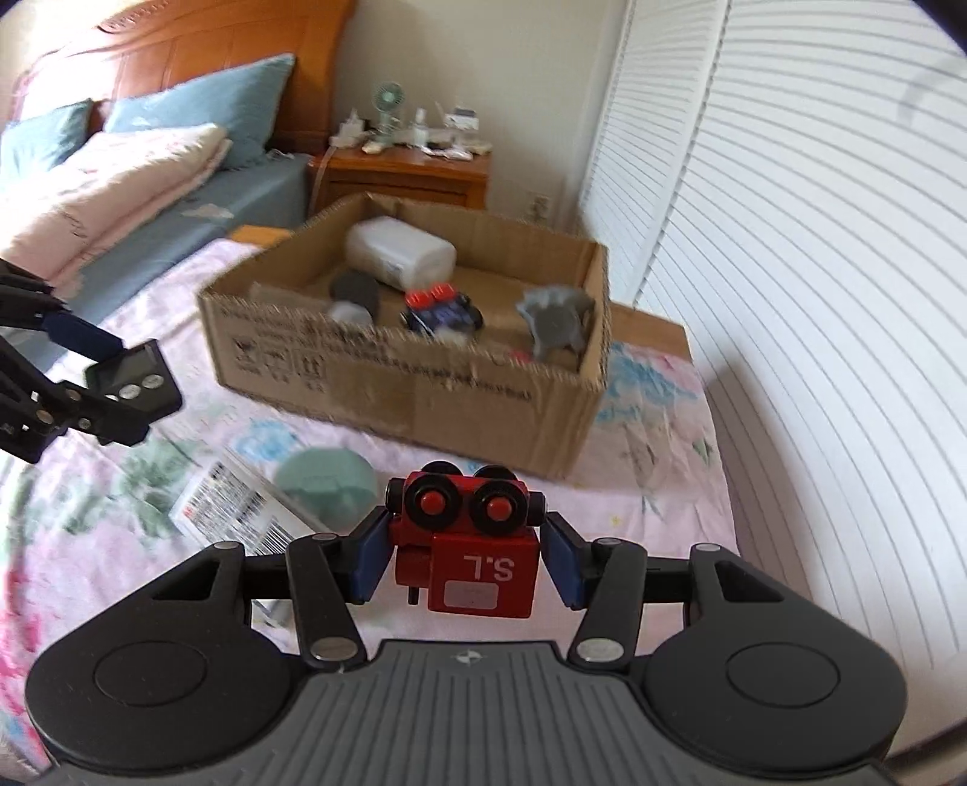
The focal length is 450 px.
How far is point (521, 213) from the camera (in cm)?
148.9
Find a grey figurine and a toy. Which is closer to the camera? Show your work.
Grey figurine: at (555, 309), depth: about 29.8 cm
Toy: at (465, 542), depth: about 11.7 cm
Comparison: 11.7 < 29.8
Closer: toy
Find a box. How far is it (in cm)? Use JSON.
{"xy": [475, 402], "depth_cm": 24.2}
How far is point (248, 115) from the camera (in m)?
0.919
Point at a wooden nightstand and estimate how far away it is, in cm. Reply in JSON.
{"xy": [408, 173], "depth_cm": 102.9}
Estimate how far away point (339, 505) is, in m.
0.222
